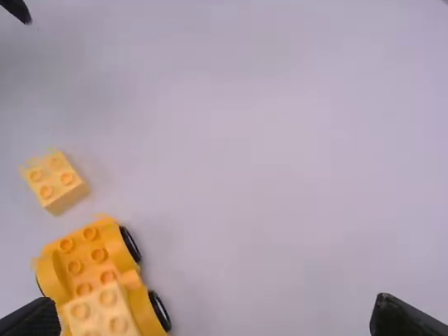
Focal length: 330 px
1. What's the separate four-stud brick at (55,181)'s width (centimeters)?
3.3
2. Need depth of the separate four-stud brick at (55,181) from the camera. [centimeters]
23.0
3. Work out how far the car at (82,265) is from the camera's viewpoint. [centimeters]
20.3
